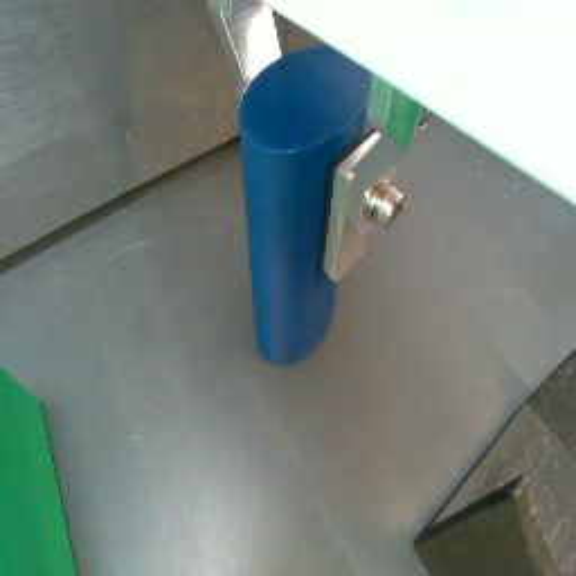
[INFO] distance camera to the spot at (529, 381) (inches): 7.0
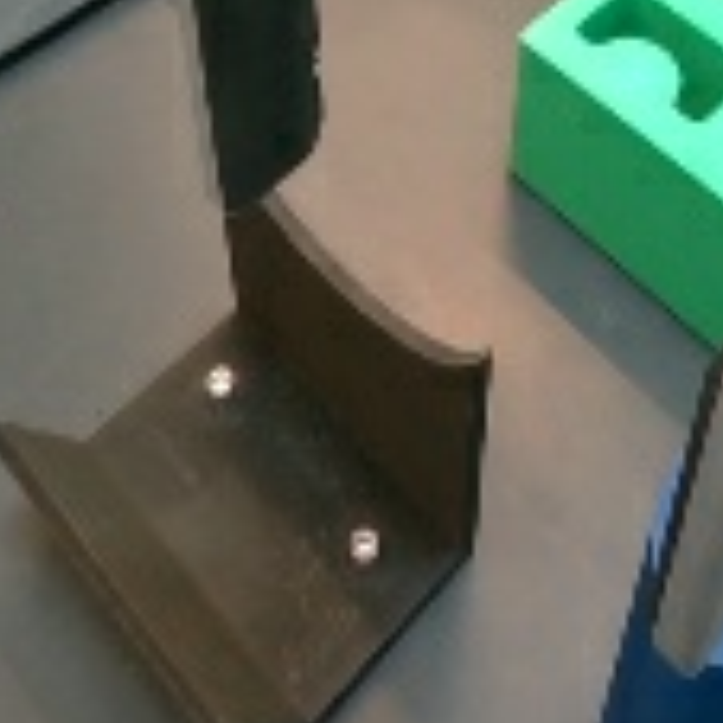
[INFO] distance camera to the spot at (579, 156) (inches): 15.8
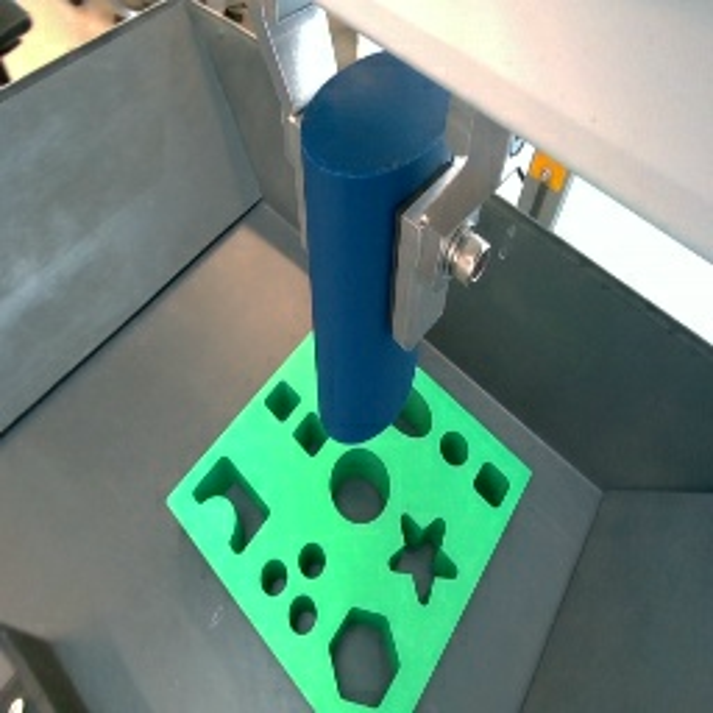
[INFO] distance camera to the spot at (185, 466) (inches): 17.2
